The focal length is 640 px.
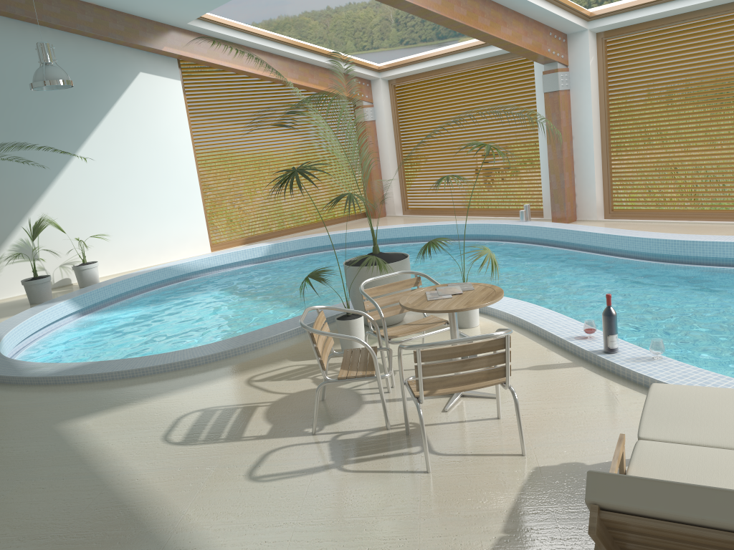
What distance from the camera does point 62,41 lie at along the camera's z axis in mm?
10415

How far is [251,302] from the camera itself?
9.06 m

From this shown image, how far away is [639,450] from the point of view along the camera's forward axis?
2.61 m

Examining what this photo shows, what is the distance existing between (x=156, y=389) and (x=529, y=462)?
3.20m

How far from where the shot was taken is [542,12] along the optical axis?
942 cm

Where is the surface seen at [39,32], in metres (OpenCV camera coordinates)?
(-5.26, -3.89, 10.19)

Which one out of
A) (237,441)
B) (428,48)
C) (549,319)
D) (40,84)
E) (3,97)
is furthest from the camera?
(428,48)

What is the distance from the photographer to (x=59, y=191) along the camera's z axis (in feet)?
34.7

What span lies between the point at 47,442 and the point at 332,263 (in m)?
7.05

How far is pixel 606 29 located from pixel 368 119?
5.64 metres

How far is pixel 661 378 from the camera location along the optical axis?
4.10 meters

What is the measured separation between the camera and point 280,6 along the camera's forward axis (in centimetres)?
1857

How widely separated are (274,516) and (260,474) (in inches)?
18.6

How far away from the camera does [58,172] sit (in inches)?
415

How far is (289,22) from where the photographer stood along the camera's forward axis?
61.2 ft

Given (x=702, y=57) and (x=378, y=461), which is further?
(x=702, y=57)

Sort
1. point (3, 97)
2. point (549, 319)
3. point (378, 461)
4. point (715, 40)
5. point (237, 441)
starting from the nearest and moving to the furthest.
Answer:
1. point (378, 461)
2. point (237, 441)
3. point (549, 319)
4. point (715, 40)
5. point (3, 97)

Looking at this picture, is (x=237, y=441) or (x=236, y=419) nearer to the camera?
(x=237, y=441)

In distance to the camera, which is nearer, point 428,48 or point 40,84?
point 40,84

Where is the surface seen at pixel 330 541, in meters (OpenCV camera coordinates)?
(-0.17, 1.25, 2.99)

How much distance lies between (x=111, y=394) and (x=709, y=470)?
4506 millimetres

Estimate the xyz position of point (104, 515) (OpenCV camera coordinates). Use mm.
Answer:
(-1425, 1308, 3447)

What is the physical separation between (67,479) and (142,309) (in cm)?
581
